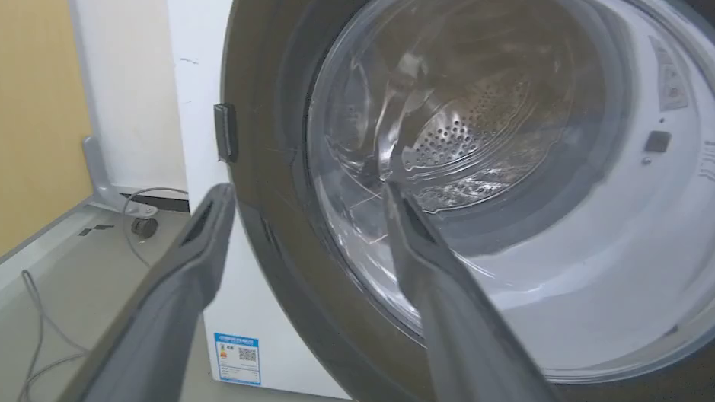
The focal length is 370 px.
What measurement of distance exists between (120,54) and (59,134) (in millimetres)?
252

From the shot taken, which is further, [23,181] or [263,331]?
[23,181]

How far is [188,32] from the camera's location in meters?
0.339

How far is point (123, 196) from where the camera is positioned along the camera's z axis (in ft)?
3.307

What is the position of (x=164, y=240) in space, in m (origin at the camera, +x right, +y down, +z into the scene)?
(-0.515, 0.109, 0.945)

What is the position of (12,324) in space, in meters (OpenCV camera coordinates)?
(-0.703, 0.258, 0.685)

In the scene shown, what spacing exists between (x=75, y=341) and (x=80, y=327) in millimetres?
34

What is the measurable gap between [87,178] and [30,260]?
248 millimetres

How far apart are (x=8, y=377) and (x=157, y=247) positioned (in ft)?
1.294

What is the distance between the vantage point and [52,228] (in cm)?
87.7

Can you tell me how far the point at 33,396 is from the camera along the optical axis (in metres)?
0.572

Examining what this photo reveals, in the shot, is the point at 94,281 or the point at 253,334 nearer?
the point at 253,334

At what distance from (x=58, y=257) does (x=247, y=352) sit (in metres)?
0.670

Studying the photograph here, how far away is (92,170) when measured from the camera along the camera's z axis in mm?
947

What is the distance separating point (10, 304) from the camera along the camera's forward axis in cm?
72.7

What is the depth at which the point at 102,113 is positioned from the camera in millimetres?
930

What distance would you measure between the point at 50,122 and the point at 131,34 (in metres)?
0.288

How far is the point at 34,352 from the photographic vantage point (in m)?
0.639

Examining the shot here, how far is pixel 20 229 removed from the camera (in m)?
0.767

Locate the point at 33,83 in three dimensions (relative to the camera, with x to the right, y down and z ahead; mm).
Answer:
(-727, -262, 728)
